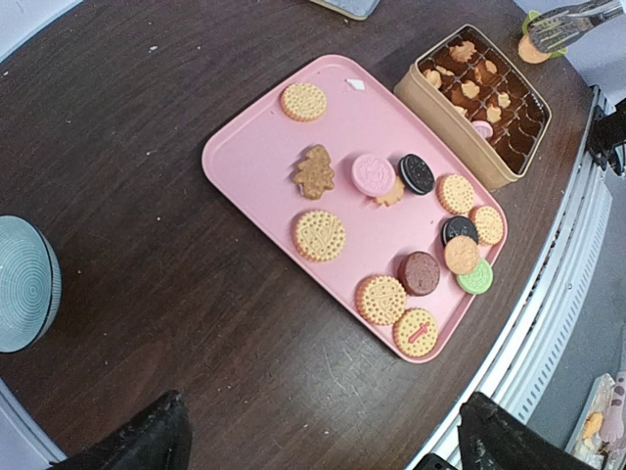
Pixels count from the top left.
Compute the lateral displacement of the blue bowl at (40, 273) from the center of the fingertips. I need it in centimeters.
Left by 21.6 cm

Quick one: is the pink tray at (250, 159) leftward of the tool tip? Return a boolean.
True

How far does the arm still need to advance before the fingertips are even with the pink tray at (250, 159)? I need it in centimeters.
24.7 cm

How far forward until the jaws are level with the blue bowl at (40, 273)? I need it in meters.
0.096 m

